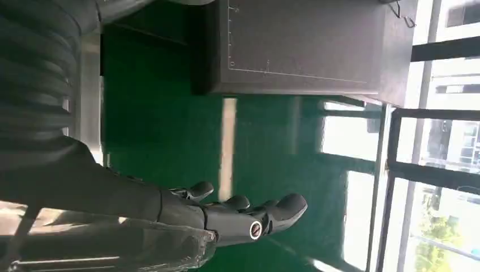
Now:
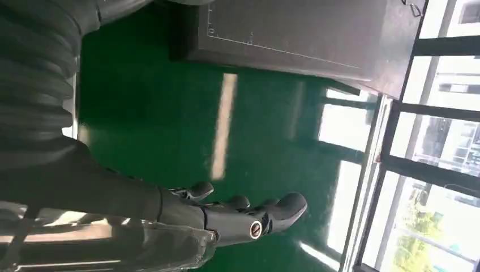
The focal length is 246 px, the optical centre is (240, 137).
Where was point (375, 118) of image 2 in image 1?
[382, 128]
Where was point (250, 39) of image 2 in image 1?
[267, 68]
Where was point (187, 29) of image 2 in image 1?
[209, 64]
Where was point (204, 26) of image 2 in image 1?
[225, 60]
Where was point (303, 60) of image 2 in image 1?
[315, 81]
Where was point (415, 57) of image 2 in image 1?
[410, 64]
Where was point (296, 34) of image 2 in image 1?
[307, 57]
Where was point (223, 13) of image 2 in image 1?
[241, 46]
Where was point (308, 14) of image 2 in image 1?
[316, 38]
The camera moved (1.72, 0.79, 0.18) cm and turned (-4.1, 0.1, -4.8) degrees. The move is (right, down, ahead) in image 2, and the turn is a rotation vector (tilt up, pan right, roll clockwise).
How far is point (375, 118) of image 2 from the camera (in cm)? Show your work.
Same point in image 1: (382, 128)
Lens distortion: small
Without the rotation = (382, 128) rotated by (4.1, -0.1, 4.8) degrees = (383, 122)
Disparity in x = 383 - 375 = 8 px, too small to triangulate
Estimated depth ≈ 52.5 cm
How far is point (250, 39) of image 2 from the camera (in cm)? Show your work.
Same point in image 1: (267, 68)
Lens distortion: small
Without the rotation = (267, 68) rotated by (4.1, -0.1, 4.8) degrees = (274, 51)
Disparity in x = 274 - 250 = 24 px
Pixels from centre = 274 - 240 = 34 px
Depth = (focal length × move right - pixels from centre × move ahead) / disparity = (246 × 1.72 - 34 × 0.18) / 24 = (423.12 - 6.12) / 24 = 417 / 24 = 17.4 cm
